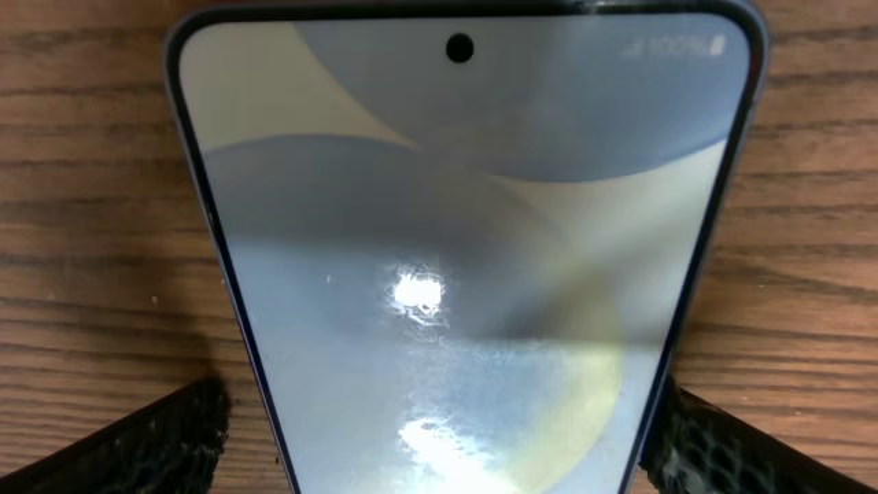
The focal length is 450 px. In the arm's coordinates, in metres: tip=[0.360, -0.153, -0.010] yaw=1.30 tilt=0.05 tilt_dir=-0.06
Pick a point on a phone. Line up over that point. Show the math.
Phone: at (461, 158)
Going straight down, the gripper lands at: (435, 406)
Gap right in the image ≈ 0.003 m
Gap up in the image ≈ 0.056 m
Image right, in the arm's axes = (cos(yaw), sin(yaw)) = (cos(1.30), sin(1.30)) = (0.267, 0.964)
Image up, in the arm's axes = (-sin(yaw), cos(yaw)) = (-0.964, 0.267)
Move = gap right * image right + gap up * image up = 0.003 * (0.267, 0.964) + 0.056 * (-0.964, 0.267) = (-0.053, 0.018) m
Goal = tip + move = (0.360, -0.153) + (-0.053, 0.018) = (0.307, -0.135) m
Length of the move = sqrt((-0.053)^2 + 0.018^2) = 0.056 m
Lined up already (within 0.02 m)? 0.056 >= 0.02, so no
